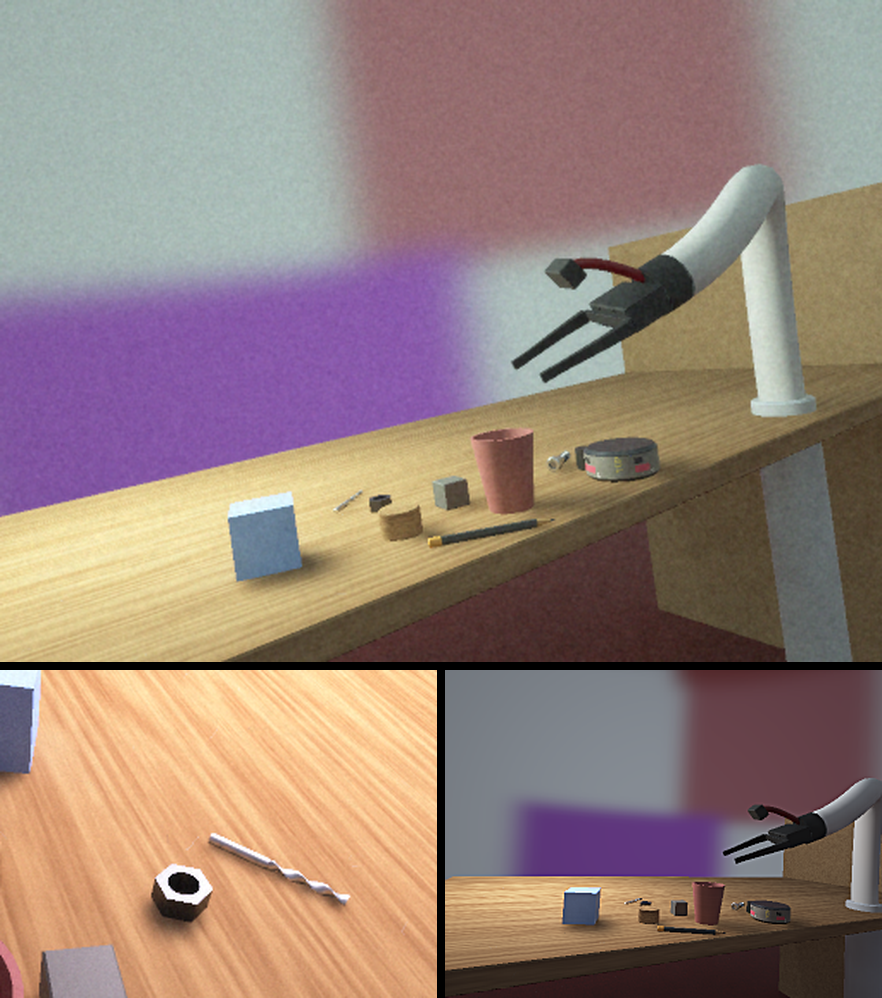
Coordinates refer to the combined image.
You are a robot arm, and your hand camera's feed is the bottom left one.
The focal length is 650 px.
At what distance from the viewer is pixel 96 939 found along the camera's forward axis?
11.85 inches

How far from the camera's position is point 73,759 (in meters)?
0.41

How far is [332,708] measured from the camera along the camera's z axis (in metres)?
0.55

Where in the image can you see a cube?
[82, 996]

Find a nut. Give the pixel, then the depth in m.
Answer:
(184,884), 0.337 m

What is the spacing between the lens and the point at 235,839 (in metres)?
0.39

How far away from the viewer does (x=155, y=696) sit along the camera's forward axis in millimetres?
499

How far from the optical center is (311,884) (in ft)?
1.19

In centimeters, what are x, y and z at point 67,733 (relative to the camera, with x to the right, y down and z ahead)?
(-10.3, -6.8, 43.2)

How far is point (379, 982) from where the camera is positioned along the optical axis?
1.063 feet

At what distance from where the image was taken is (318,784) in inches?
17.79
